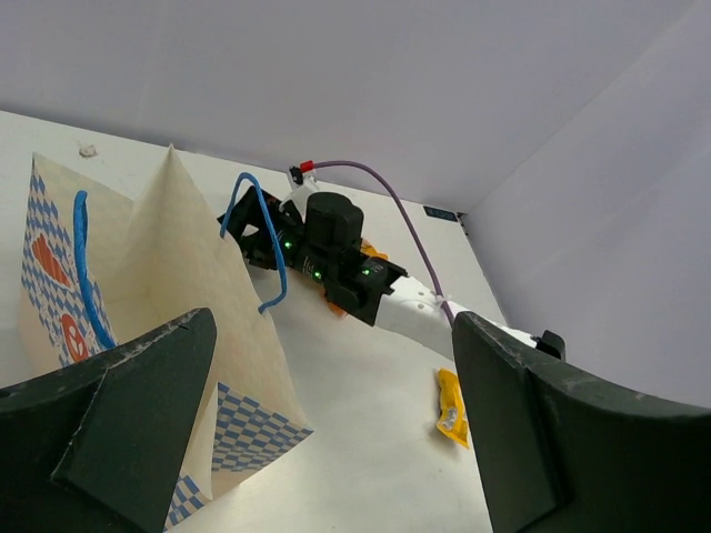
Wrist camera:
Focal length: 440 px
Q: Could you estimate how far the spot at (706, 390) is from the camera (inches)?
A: 28.2 in
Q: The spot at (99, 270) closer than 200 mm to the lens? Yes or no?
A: No
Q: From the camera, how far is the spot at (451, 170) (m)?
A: 1.011 m
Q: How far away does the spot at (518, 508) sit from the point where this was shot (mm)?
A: 93 mm
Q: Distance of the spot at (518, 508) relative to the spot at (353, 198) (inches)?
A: 34.9 in
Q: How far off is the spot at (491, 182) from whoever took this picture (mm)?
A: 1086 mm
